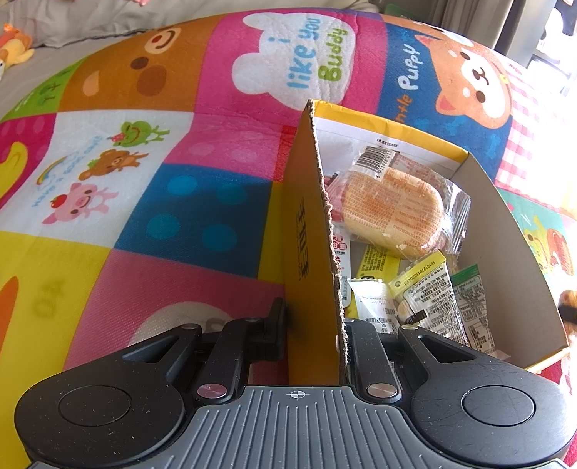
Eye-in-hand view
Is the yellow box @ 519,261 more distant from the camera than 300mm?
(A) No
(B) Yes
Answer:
(A) No
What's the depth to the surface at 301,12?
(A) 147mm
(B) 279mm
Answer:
(B) 279mm
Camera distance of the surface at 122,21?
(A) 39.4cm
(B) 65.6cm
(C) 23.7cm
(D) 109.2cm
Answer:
(B) 65.6cm
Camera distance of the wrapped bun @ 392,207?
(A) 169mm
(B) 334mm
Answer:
(A) 169mm
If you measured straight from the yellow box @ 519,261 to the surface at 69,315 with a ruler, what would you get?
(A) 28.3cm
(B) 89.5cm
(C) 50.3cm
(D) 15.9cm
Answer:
(A) 28.3cm
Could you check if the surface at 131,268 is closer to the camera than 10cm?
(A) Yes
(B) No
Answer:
(B) No
